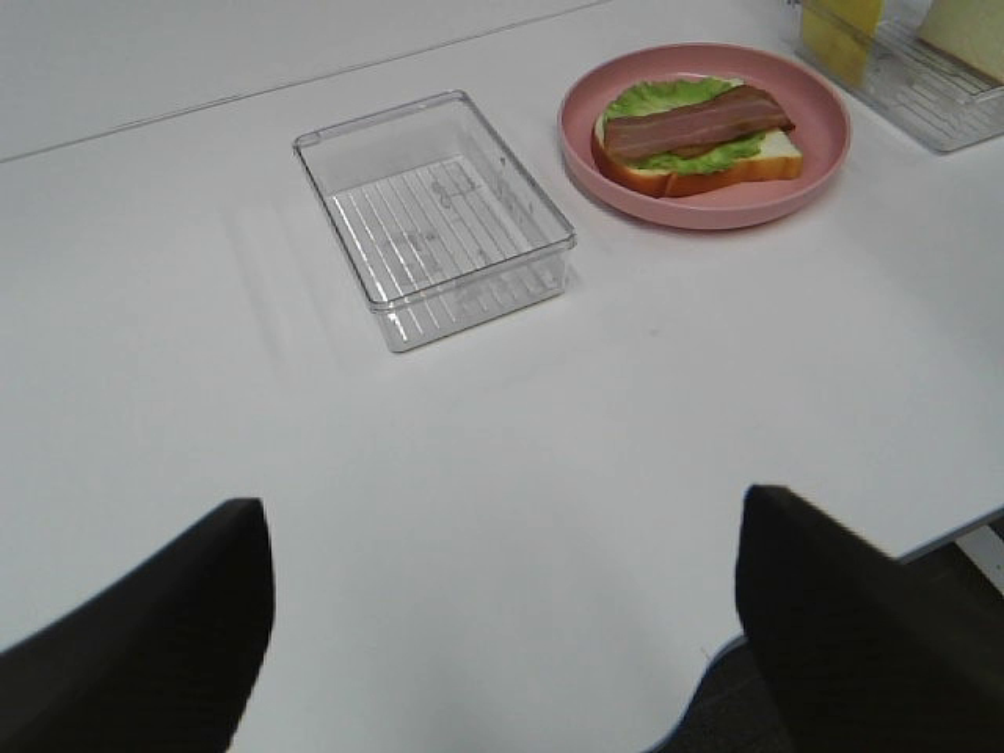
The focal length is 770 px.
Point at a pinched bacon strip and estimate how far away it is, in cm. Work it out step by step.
Pixel: (744, 110)
Edges: (606, 148), (776, 105)
Size in pixels = √((776 − 606)² + (148 − 105)²) = 175 px
Real size ≈ 12.9 cm
Distance from the camera = focal length × real size / size in pixels = 770 × 12.9 / 175 = 56.8 cm
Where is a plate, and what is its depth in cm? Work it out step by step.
Pixel: (744, 204)
Edges: (560, 135), (849, 135)
Size in pixels = 849 − 560 = 289 px
Real size ≈ 20.4 cm
Distance from the camera = focal length × real size / size in pixels = 770 × 20.4 / 289 = 54.4 cm
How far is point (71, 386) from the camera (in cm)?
47.1
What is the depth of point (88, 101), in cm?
68.3
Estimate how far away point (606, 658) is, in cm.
34.9
